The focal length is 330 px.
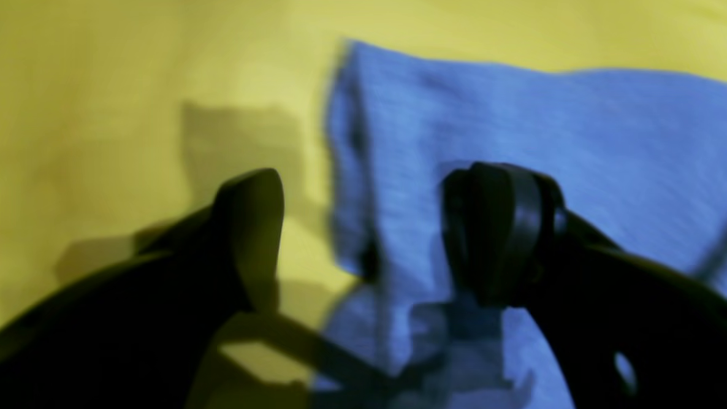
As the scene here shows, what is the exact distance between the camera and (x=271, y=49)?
12.1 centimetres

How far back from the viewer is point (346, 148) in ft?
0.394

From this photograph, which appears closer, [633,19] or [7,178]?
[7,178]

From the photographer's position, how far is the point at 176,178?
4.43 inches

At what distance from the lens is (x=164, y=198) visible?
0.363ft

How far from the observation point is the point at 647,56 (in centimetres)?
14.4

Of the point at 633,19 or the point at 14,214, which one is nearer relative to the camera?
the point at 14,214

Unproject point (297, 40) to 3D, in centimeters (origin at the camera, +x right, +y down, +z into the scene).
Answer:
(-2.3, -5.9, 12.3)

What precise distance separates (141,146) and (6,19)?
58 mm

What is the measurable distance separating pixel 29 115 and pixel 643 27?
242 millimetres

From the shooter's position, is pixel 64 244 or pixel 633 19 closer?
pixel 64 244

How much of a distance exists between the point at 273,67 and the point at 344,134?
0.034m

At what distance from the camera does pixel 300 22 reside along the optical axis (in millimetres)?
124

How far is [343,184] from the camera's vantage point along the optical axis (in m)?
0.119

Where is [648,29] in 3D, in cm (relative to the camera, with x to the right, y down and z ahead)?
(13.1, -8.1, 14.7)

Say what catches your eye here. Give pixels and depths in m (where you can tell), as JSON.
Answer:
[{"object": "t-shirt", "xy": [533, 125]}, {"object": "bare table", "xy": [105, 82], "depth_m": 0.113}]

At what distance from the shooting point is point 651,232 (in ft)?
0.407

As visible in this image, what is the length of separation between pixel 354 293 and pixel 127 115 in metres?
0.095
